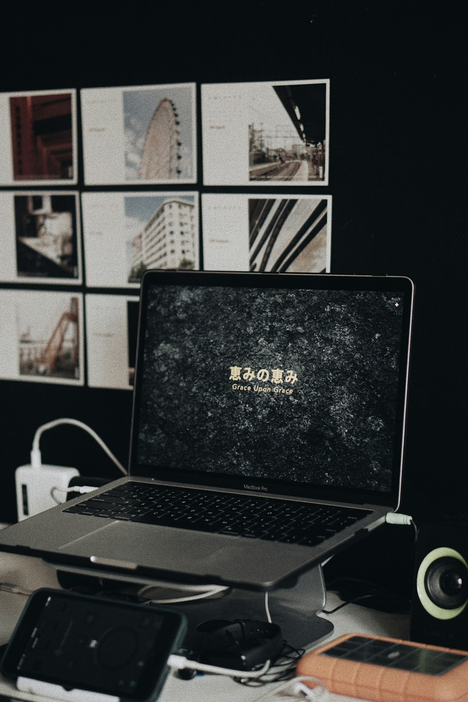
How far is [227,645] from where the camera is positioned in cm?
103

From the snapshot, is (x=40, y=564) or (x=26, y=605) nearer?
(x=26, y=605)

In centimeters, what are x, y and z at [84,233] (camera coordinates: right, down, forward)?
(-26, -20, 152)

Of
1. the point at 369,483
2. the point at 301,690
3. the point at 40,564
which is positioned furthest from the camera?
the point at 40,564

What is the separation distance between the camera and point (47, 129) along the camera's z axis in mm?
1523

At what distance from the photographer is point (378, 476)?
3.76 ft

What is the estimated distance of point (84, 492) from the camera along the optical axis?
1.33m

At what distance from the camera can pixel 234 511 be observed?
1149mm

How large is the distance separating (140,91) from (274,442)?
24.6 inches

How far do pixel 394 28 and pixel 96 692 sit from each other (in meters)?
0.95

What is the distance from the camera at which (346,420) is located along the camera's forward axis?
3.83 ft

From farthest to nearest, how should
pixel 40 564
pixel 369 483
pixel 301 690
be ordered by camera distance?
pixel 40 564 → pixel 369 483 → pixel 301 690

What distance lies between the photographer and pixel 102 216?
1502 millimetres

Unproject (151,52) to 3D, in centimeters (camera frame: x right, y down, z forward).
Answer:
(-13, -48, 142)

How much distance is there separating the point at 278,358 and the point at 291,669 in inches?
16.0

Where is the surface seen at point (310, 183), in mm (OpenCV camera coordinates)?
(115, -253, 1324)

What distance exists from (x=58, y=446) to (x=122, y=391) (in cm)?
18

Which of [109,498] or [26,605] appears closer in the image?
[26,605]

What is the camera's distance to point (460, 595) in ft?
3.54

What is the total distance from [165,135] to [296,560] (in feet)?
2.46

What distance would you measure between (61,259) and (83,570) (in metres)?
0.65

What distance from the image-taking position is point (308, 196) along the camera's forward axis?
133 cm

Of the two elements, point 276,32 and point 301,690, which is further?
point 276,32
